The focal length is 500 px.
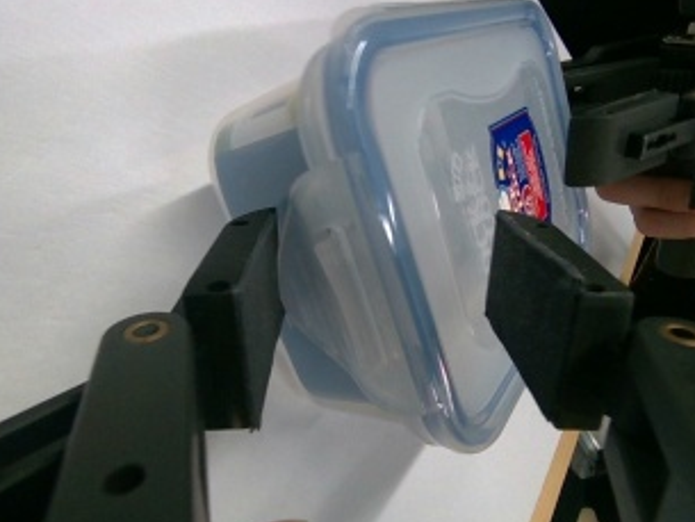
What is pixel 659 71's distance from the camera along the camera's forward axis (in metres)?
0.211

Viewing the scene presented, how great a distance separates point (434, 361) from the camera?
0.102 m

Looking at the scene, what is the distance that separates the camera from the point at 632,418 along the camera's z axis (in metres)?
0.068

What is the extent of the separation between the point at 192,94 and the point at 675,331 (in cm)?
13.5

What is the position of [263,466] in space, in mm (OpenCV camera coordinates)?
(-21, 50, 120)

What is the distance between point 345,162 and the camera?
92mm

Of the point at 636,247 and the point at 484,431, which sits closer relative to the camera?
the point at 484,431

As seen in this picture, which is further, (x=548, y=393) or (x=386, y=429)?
(x=386, y=429)

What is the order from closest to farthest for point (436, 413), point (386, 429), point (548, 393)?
1. point (548, 393)
2. point (436, 413)
3. point (386, 429)

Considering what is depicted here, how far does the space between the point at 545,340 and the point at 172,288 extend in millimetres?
86

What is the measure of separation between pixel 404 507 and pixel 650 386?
0.101 metres

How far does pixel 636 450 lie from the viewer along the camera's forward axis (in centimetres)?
6.7

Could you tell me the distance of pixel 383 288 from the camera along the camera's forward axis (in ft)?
0.317

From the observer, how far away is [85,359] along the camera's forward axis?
10.4 centimetres

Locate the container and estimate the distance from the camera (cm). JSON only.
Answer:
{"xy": [406, 183], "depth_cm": 10.1}

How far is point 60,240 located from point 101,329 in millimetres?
22

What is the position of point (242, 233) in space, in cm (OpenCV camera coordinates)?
(-2.0, -0.5, 9.6)

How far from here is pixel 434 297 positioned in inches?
4.07
